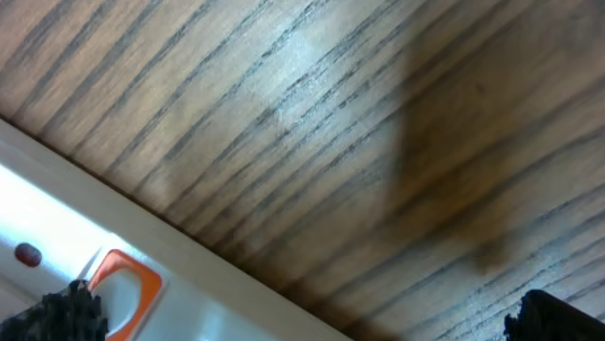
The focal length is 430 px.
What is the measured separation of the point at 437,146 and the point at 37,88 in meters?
0.11

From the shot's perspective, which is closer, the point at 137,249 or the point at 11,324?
the point at 11,324

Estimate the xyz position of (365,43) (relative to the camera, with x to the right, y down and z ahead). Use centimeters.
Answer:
(1.5, -3.0, 10.0)

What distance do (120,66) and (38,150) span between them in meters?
0.03

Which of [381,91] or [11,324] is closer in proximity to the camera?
[11,324]

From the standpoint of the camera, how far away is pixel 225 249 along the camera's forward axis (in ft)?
0.39

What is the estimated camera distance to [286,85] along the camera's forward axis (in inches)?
4.16

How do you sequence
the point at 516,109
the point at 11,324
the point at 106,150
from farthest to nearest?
the point at 106,150, the point at 516,109, the point at 11,324

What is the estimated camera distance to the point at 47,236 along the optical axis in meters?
0.10

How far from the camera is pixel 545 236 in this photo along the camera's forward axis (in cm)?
10.5

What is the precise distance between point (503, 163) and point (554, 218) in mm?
19

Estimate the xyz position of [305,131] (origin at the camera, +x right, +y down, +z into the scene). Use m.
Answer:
(0.001, -0.010, 0.108)

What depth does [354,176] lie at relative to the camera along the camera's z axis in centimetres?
10.9

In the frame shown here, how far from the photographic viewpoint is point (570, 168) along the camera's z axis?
100mm

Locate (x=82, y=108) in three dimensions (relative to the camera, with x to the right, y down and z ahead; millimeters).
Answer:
(-60, -17, 117)

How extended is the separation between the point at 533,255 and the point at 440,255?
2.3 cm

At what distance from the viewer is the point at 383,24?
0.10 meters

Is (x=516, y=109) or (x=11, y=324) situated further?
(x=516, y=109)

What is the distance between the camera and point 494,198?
0.10 meters

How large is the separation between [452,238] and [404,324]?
2.8cm

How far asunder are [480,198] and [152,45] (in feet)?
0.30

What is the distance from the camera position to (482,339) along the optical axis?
0.11m

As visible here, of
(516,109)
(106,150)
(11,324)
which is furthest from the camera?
(106,150)
